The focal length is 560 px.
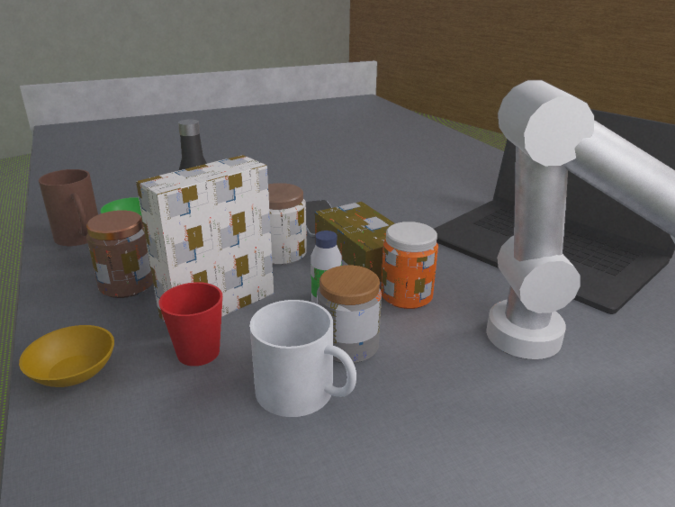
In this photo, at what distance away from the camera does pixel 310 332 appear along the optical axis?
664 millimetres

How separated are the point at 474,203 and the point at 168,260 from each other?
27.03 inches

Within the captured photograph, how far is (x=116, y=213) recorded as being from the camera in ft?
2.70

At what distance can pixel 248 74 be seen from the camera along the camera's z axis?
1830 mm

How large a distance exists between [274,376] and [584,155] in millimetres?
400

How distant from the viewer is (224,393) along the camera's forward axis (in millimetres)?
648

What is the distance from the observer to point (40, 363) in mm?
673

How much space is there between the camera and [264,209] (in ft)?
2.51

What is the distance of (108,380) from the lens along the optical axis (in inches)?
26.21

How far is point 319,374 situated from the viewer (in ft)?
1.98

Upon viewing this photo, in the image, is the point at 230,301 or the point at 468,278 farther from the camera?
the point at 468,278

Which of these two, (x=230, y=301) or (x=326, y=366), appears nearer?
(x=326, y=366)

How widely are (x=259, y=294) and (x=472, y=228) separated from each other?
0.43m

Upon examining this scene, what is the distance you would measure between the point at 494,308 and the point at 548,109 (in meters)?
0.29

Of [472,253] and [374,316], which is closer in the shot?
[374,316]

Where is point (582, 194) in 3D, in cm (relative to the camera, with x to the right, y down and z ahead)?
(44.6, -10.6, 100.9)

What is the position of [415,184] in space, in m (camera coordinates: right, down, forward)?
(0.175, -0.155, 1.245)
